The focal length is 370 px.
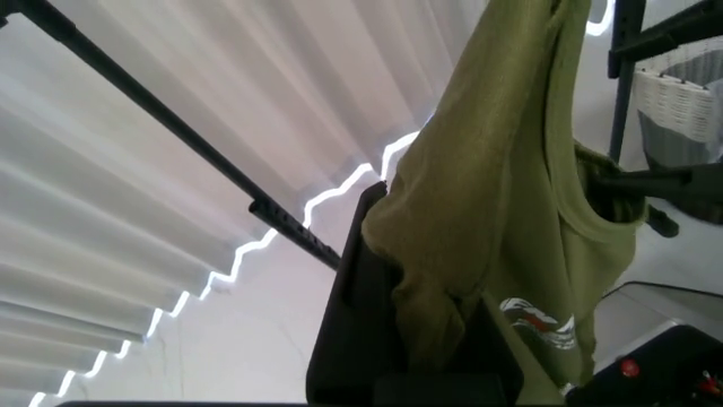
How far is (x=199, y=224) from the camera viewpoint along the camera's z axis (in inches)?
58.05

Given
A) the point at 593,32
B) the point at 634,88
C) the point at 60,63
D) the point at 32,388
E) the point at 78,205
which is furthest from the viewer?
the point at 32,388

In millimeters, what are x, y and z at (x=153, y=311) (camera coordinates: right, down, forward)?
(-942, 486, 1650)

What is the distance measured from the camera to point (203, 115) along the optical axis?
1.174m

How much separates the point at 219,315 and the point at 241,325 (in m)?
0.137

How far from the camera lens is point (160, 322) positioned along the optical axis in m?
1.677

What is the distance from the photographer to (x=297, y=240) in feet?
2.260

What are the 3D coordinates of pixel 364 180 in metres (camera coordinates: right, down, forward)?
(0.017, -0.102, 1.544)

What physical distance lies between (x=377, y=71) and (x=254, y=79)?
42.6 centimetres

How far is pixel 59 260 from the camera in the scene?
127.2cm

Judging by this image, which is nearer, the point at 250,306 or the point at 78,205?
the point at 78,205

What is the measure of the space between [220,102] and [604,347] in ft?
3.911

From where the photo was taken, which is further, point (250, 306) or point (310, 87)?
point (250, 306)

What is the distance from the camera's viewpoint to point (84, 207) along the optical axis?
3.862 feet

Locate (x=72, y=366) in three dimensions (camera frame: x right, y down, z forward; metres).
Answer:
(-1.336, 0.754, 1.677)

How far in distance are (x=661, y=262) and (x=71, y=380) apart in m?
2.433

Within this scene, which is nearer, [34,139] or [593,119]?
[34,139]

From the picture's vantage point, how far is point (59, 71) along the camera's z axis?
92.6cm

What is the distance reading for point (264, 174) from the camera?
1403mm

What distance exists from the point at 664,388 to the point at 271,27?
1.232 metres

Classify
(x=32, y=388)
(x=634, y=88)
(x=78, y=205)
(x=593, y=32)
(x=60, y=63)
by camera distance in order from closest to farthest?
(x=634, y=88) < (x=60, y=63) < (x=78, y=205) < (x=593, y=32) < (x=32, y=388)

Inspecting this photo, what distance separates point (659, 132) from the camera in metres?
0.795

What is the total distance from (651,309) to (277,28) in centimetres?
114.1
